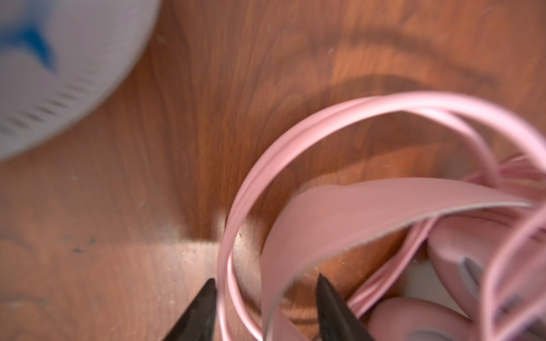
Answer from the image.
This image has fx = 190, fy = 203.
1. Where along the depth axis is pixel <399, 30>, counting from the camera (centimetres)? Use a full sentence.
Pixel <399, 30> has a depth from the camera of 10.3 centimeters.
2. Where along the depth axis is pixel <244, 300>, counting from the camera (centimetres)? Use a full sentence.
Pixel <244, 300> has a depth from the camera of 13.2 centimeters.
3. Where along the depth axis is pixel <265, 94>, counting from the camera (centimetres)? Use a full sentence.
Pixel <265, 94> has a depth from the camera of 9.7 centimeters.
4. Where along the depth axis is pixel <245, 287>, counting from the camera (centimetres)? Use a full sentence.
Pixel <245, 287> has a depth from the camera of 12.9 centimeters.
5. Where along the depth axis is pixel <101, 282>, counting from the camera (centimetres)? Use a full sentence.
Pixel <101, 282> has a depth from the camera of 10.6 centimeters.
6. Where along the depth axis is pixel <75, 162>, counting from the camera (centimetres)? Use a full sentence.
Pixel <75, 162> has a depth from the camera of 8.6 centimeters.
